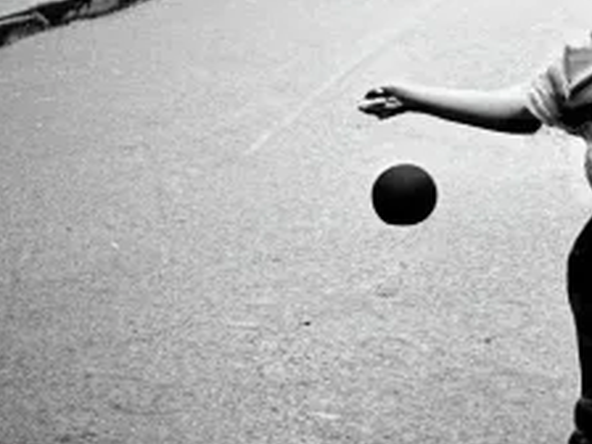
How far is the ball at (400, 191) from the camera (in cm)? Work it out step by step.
Edges: (370, 195), (438, 195)
Real span ≈ 11.0 cm
Span in the image = 438 - 370 = 68 px
Focal length ≈ 2140 px
Distance = focal length × real span / span in the image = 2140 × 11.0 / 68 = 346.2 cm
